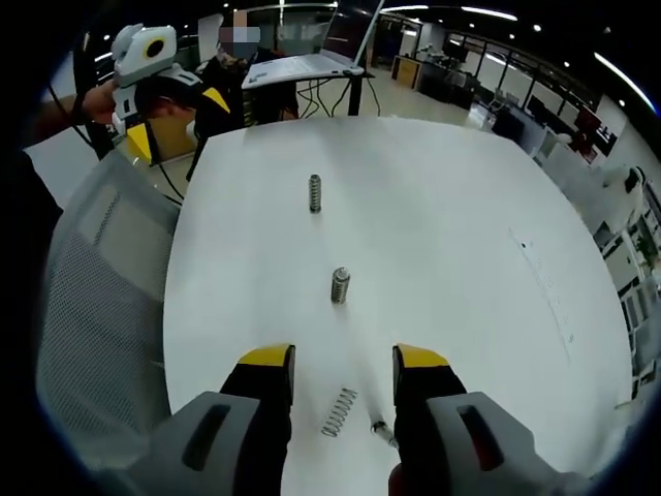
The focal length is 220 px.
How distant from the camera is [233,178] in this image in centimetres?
33.9

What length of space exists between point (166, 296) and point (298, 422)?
8.57 inches

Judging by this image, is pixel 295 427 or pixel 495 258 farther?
pixel 495 258

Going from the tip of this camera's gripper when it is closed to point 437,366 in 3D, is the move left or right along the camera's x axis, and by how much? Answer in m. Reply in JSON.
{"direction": "right", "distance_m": 0.039}

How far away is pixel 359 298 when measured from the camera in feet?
0.775

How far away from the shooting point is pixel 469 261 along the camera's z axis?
0.895ft

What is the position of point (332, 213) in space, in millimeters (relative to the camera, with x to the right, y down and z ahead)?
(-9, -55, 303)

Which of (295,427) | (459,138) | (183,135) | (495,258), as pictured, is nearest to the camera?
(295,427)

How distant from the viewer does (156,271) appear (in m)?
0.244

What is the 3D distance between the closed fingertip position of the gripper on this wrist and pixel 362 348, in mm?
89

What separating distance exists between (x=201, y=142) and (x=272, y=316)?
1030 mm

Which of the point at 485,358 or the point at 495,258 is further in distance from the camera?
the point at 495,258

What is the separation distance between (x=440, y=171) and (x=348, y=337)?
0.373 meters

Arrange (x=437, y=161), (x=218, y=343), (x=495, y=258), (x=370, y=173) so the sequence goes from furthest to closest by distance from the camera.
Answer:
(x=437, y=161) → (x=370, y=173) → (x=495, y=258) → (x=218, y=343)

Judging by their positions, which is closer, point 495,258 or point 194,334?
point 194,334

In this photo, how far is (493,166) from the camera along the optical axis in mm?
455

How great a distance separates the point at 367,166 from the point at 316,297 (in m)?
0.259

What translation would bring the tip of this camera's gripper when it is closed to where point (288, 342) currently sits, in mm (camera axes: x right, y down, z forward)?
(-54, 29, 78)

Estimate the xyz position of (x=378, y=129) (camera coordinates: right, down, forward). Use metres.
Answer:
(0.099, -0.306, 0.478)

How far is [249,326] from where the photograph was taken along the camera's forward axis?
20.8cm

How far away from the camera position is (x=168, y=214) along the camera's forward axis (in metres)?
0.278

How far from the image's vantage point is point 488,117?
3.226 meters

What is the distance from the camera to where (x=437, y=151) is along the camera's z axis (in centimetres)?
44.6

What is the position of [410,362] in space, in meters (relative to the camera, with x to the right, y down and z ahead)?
(0.032, 0.049, 0.086)

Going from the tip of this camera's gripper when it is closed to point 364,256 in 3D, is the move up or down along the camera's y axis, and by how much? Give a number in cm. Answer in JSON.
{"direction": "up", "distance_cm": 5.7}

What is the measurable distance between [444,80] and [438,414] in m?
5.298

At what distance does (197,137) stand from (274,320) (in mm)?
1136
